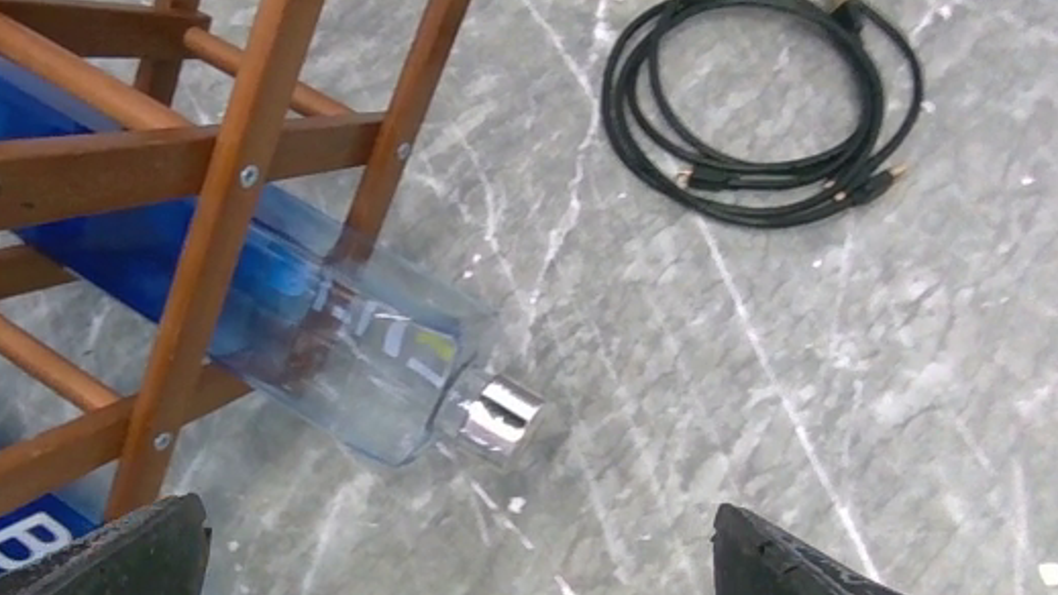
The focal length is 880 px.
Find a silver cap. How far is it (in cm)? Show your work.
Pixel: (504, 408)
Edges: (480, 453), (515, 382)
Size in the image = sqrt((515 - 480)^2 + (453 - 382)^2) = 79 px
Real size: about 3.0 cm
Depth = focal length * real size / size in the image = 880 * 3.0 / 79 = 33.4 cm
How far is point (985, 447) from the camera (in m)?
0.418
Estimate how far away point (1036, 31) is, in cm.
51.4
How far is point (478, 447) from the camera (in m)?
0.333
